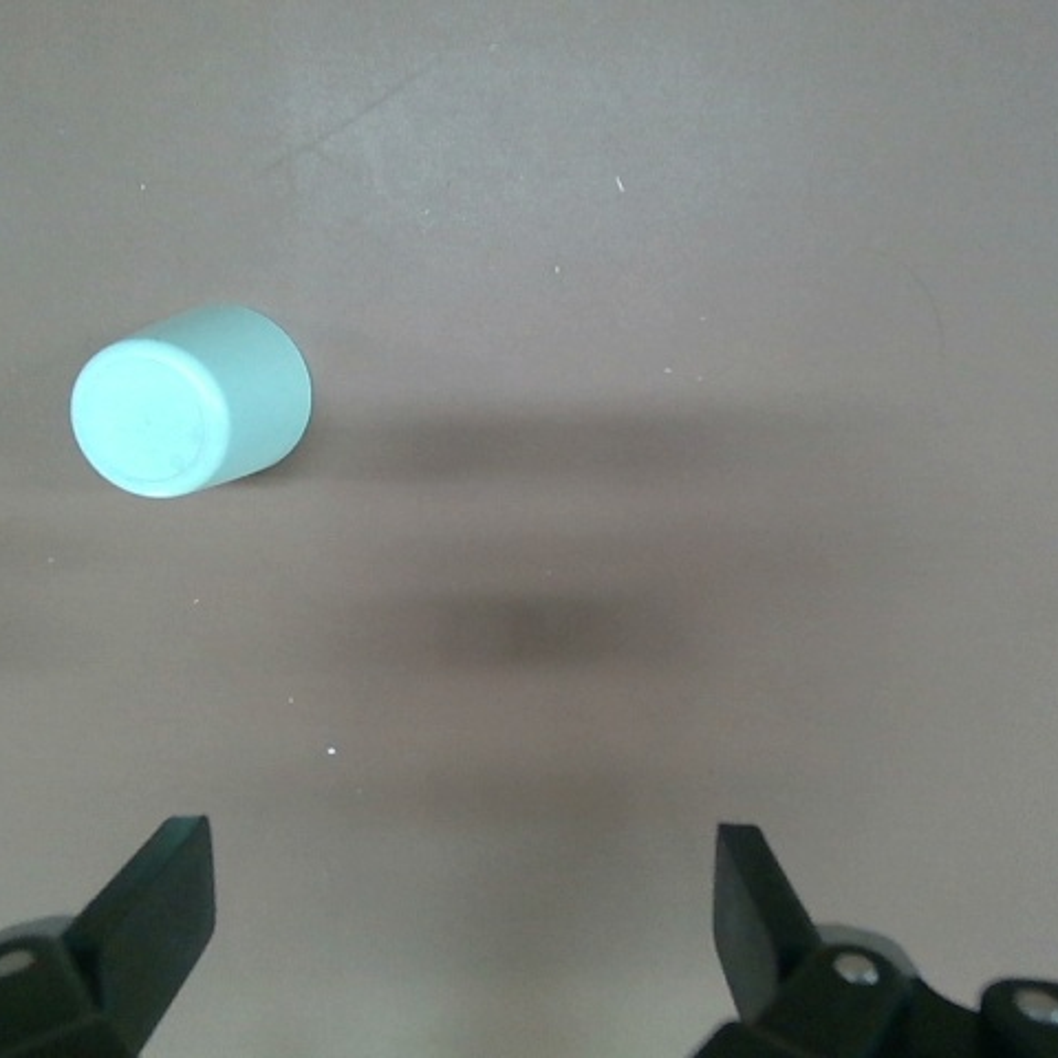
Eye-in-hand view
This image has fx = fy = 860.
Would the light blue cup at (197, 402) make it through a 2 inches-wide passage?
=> no
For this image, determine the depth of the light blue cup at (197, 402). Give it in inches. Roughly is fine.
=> The light blue cup at (197, 402) appears at a camera distance of 12 inches.
